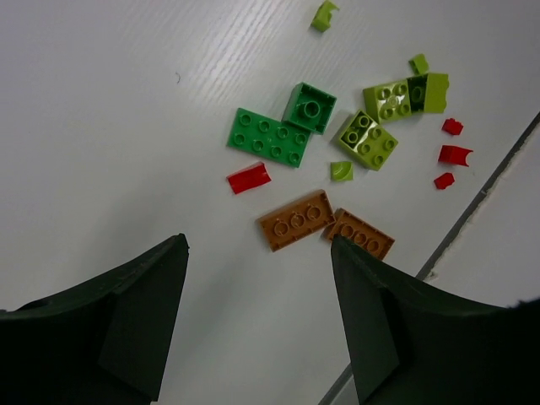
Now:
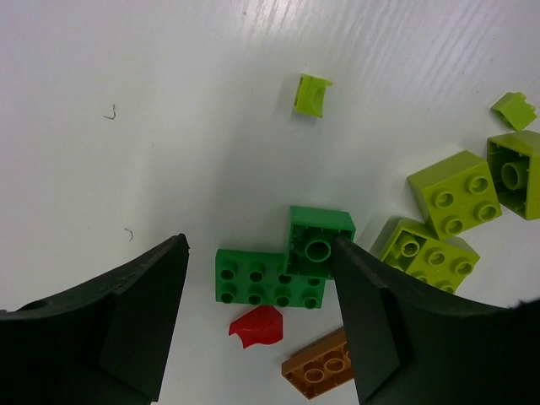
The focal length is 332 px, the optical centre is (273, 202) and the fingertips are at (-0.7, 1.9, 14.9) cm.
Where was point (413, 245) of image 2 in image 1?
[365, 119]
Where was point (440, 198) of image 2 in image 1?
[383, 92]
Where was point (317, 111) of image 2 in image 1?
[328, 23]
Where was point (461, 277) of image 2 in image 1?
[388, 153]
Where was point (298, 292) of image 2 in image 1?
[287, 148]
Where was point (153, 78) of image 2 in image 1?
out of view
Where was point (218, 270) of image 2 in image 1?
[239, 116]
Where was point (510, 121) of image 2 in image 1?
[417, 68]
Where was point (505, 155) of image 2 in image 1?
[415, 83]
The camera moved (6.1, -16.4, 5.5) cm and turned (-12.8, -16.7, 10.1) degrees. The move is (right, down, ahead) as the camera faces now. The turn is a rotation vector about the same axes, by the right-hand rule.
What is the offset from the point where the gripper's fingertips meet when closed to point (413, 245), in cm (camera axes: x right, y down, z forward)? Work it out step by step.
Same point in image 1: (365, 119)
Lens distortion: small
Without the rotation = (365, 119) rotated by (12.8, 16.7, -10.1) degrees = (469, -14)
Shift in y = -14 − 245 = -259 px
Pixels from centre = -14 − 202 = -216 px
Depth = (focal length × move down − pixels from centre × move ahead) / shift = (332 × (-16.4) − (-216) × 5.5) / (-259) = (-5444.8 − (-1188)) / (-259) = -4256.8 / (-259) = 16.4 cm
Right of the camera = (x − centre x) × depth / focal length = (413 − 273) × 16.4 / 332 = 6.9 cm
Down from the camera = (y − centre y) × depth / focal length = (245 − 202) × 16.4 / 332 = 2.1 cm
From the fingertips = (right, down, depth) − fingertips = (6.9, 2.1, 16.4) − (-0.7, 1.9, 14.9) = (7.6, 0.2, 1.5) cm
Between the fingers? no
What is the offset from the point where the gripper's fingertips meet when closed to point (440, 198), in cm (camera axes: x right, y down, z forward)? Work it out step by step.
Same point in image 1: (383, 92)
Lens distortion: small
Without the rotation = (383, 92) rotated by (12.8, 16.7, -10.1) degrees = (493, -60)
Shift in y = -60 − 198 = -258 px
Pixels from centre = -60 − 202 = -262 px
Depth = (focal length × move down − pixels from centre × move ahead) / shift = (332 × (-16.4) − (-262) × 5.5) / (-258) = (-5444.8 − (-1441)) / (-258) = -4003.8 / (-258) = 15.5 cm
Right of the camera = (x − centre x) × depth / focal length = (440 − 273) × 15.5 / 332 = 7.8 cm
Down from the camera = (y − centre y) × depth / focal length = (198 − 202) × 15.5 / 332 = -0.2 cm
From the fingertips = (right, down, depth) − fingertips = (7.8, -0.2, 15.5) − (-0.7, 1.9, 14.9) = (8.5, -2.1, 0.6) cm
Between the fingers? no
